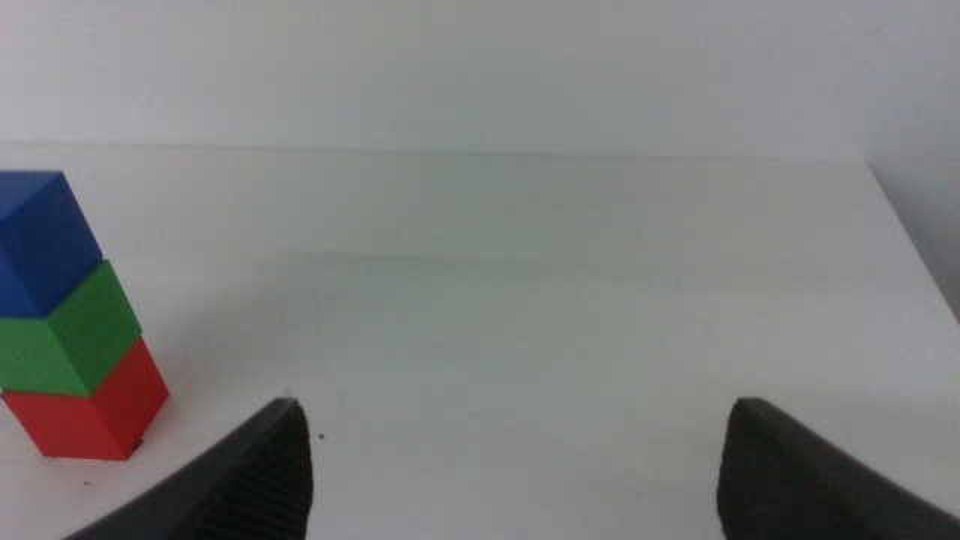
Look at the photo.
hand lateral shift for the green cube at 65,347 ... left by 20.3 cm
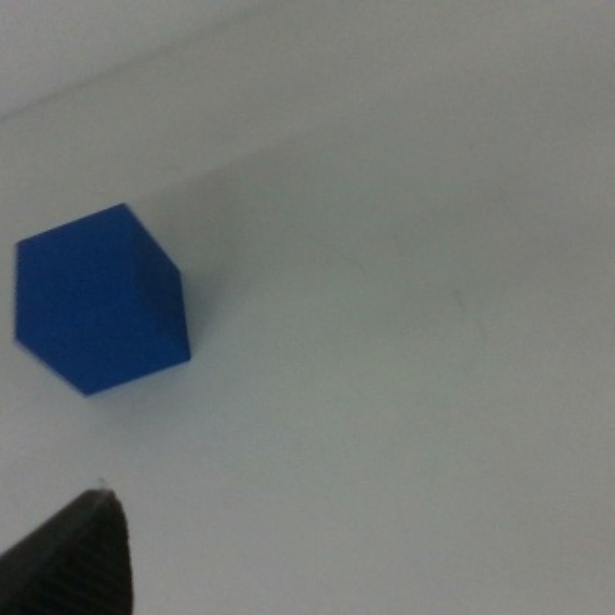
hand lateral shift for the blue cube ... left by 10.0 cm
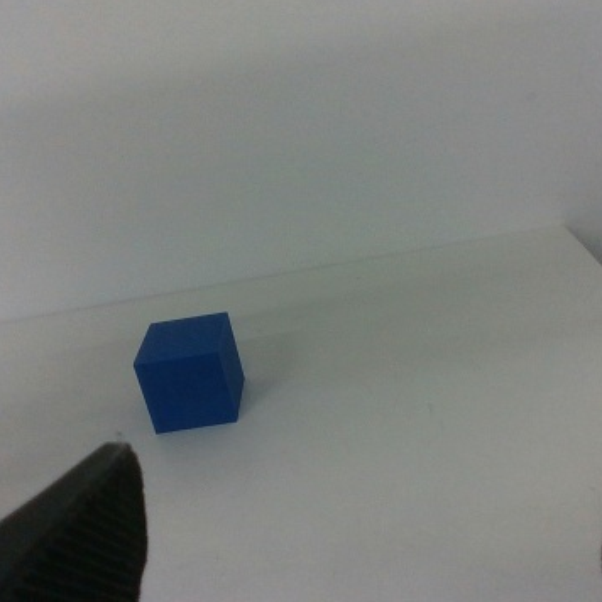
hand lateral shift for the blue cube ... left by 9.3 cm
